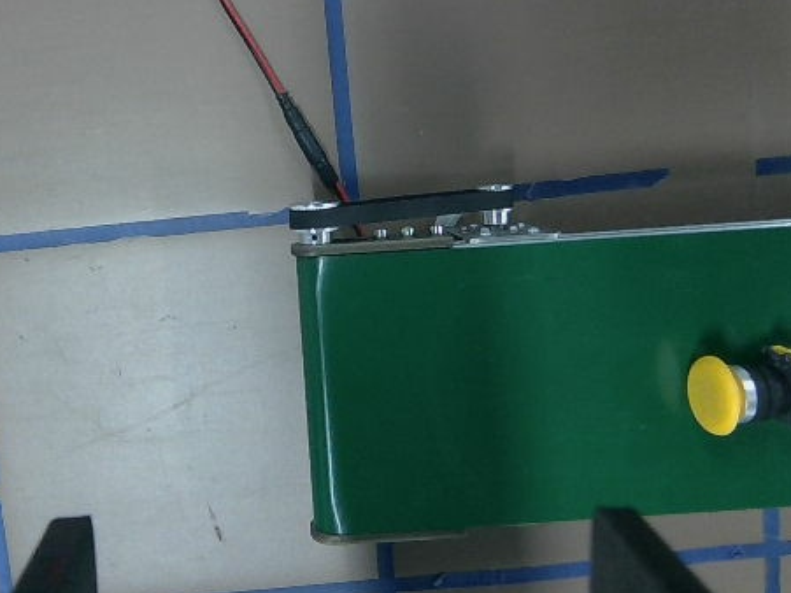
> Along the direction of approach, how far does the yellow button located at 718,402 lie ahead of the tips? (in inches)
9.4 in.
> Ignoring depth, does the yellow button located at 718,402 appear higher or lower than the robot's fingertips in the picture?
In the picture, the yellow button located at 718,402 appears higher than the robot's fingertips.
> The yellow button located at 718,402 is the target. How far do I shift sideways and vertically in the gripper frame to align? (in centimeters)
To center the yellow button located at 718,402 on the tool axis, the gripper moves 20.9 cm right and 5.0 cm down.
